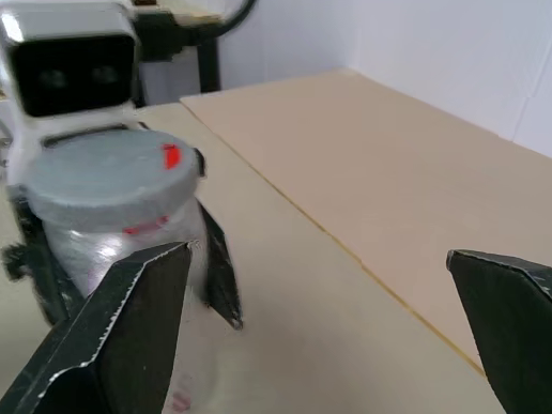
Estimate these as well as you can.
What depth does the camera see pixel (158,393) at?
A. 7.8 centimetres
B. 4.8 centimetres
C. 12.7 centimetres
A.
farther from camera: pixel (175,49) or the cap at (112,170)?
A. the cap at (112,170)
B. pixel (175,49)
B.
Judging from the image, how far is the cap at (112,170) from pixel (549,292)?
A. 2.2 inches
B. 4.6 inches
B.
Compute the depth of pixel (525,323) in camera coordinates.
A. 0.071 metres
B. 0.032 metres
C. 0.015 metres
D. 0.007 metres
A.
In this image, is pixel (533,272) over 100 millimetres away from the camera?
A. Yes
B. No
B.
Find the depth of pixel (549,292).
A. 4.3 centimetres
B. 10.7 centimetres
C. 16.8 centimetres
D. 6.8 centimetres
D.
